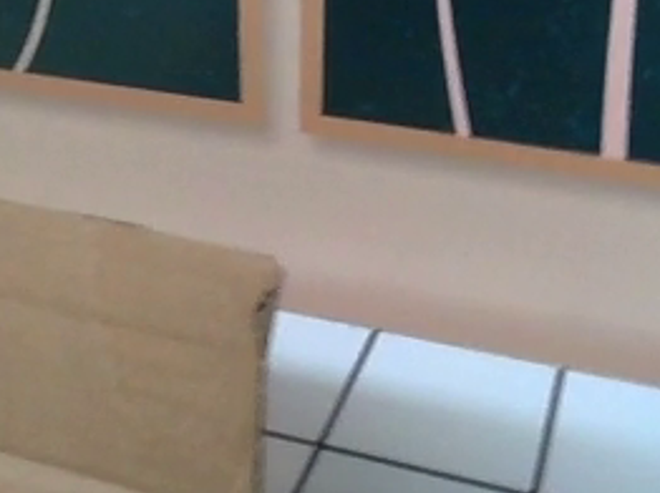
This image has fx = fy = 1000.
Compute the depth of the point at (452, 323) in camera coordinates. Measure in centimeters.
53.5 centimeters
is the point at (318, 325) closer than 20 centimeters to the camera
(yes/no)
No
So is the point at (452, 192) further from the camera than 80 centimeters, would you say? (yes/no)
No
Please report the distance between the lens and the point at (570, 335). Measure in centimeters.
51.9 centimeters
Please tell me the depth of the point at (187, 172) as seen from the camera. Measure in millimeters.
546 millimeters
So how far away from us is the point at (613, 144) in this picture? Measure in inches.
18.5 inches
